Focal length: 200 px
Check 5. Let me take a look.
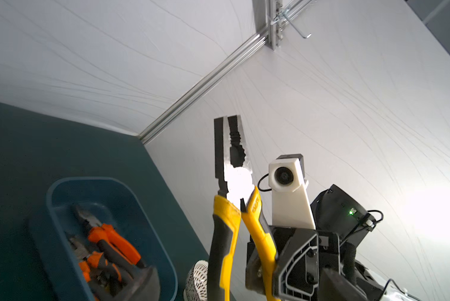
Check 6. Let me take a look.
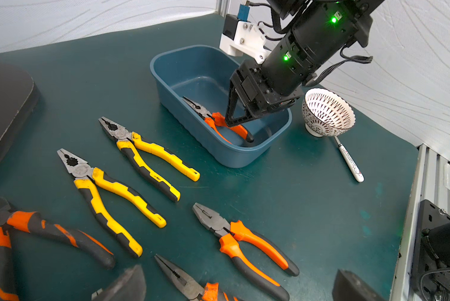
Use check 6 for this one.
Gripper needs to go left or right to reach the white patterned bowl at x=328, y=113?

right

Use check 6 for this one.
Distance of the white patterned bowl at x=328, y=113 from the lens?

about 18.0 in

